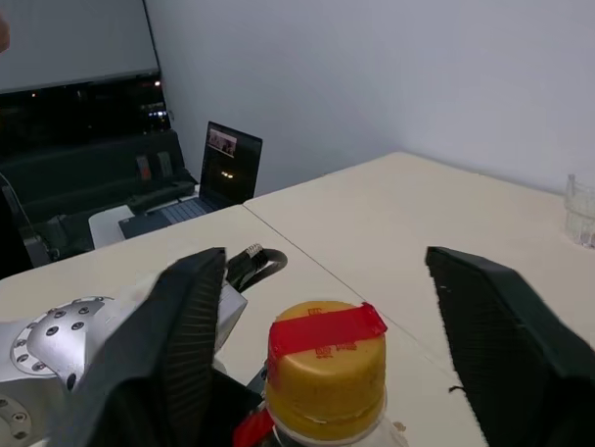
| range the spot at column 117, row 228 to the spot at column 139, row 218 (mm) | 55 |
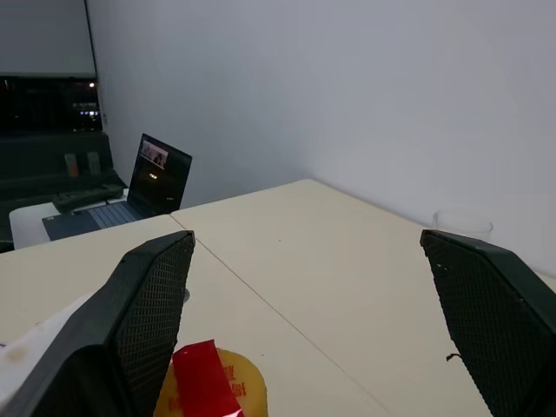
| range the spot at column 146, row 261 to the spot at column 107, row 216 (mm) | 925 |
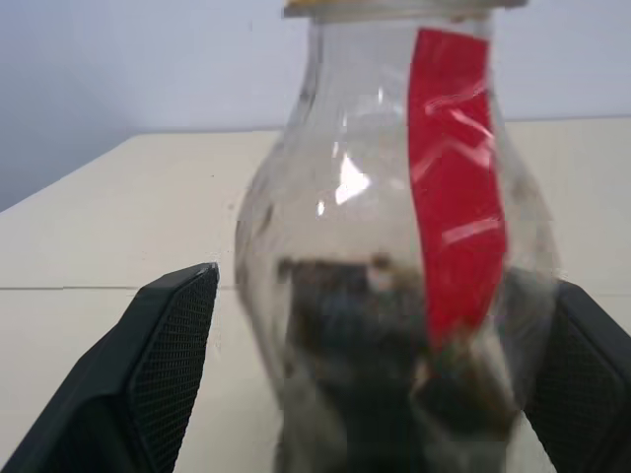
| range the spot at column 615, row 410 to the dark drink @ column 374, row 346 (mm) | 38 |
